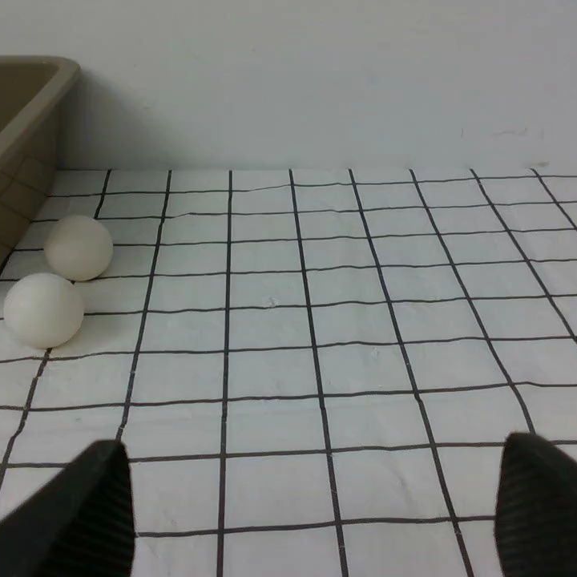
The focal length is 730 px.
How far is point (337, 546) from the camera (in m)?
0.289
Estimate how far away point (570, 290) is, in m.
0.439
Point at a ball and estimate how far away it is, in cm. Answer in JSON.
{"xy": [45, 309], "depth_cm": 37.5}
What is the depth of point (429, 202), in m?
0.536
